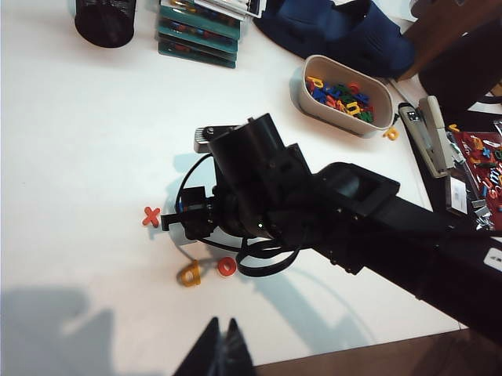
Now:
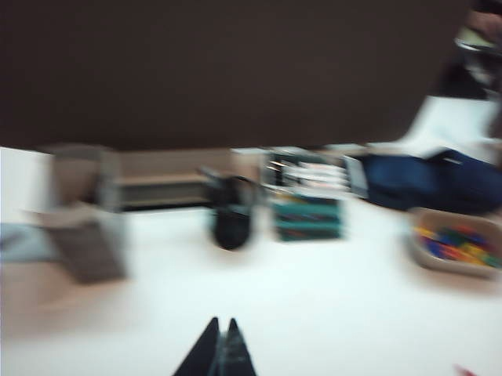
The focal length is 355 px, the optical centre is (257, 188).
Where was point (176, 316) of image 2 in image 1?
[13, 95]
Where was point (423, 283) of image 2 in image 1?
[299, 126]
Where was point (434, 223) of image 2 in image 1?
[326, 73]
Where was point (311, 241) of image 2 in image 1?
[197, 61]
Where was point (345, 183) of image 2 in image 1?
[246, 2]
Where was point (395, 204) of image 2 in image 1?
[297, 47]
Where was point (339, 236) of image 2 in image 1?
[227, 63]
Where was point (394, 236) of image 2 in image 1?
[286, 80]
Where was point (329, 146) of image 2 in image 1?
out of view
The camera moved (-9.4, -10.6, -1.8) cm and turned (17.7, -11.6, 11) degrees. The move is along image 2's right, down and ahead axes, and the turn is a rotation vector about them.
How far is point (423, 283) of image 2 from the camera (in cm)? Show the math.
Same point in image 1: (299, 126)
Lens distortion: small
With the camera's turn undone = (299, 126) rotated by (-17.7, 11.6, -11) degrees = (372, 222)
Parallax in y = 222 - 283 = -61 px
Pixels from centre = 222 - 188 = 34 px
Depth = (focal length * move down - pixels from centre * move ahead) / parallax = (355 * (-10.6) - 34 * (-1.8)) / (-61) = (-3763 - (-61.2)) / (-61) = -3701.8 / (-61) = 60.7 cm
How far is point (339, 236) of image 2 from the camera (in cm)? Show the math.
Same point in image 1: (227, 63)
Lens distortion: small
With the camera's turn undone = (227, 63) rotated by (-17.7, 11.6, -11) degrees = (287, 178)
Parallax in y = 178 - 236 = -58 px
Pixels from centre = 178 - 188 = -10 px
Depth = (focal length * move down - pixels from centre * move ahead) / parallax = (355 * (-10.6) - (-10) * (-1.8)) / (-58) = (-3763 - 18) / (-58) = -3781 / (-58) = 65.2 cm
